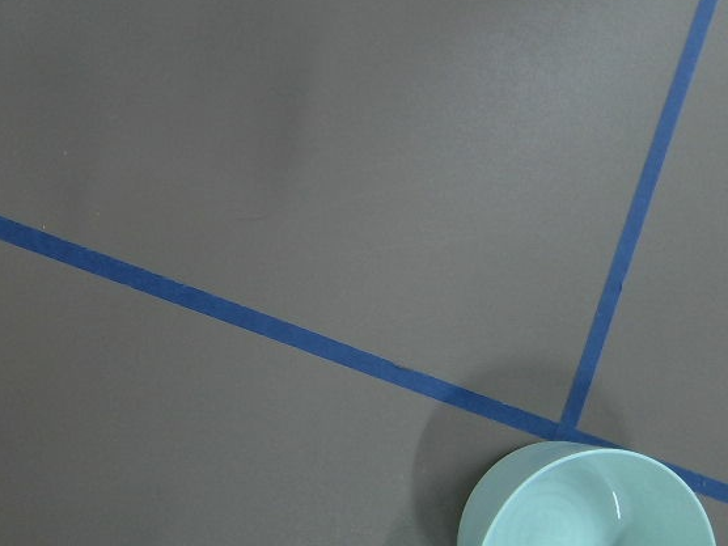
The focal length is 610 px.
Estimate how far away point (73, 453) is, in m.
0.281
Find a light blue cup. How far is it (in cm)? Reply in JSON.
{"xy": [554, 492], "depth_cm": 30.8}
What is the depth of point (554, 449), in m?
0.286
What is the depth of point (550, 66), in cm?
31.3
